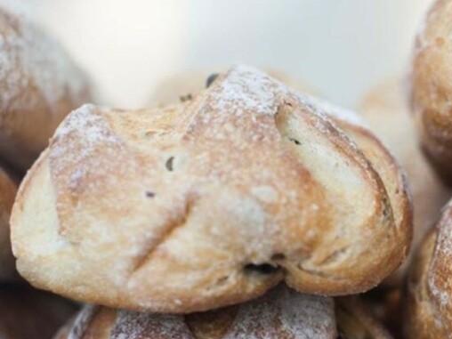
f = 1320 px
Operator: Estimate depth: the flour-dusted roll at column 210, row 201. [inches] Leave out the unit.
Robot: 14.8
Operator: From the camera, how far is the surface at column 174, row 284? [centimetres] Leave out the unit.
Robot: 38.3
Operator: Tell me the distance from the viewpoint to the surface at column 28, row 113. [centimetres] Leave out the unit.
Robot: 47.4
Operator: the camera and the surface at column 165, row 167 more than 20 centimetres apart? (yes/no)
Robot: Yes
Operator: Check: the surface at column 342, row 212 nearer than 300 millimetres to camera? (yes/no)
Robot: No
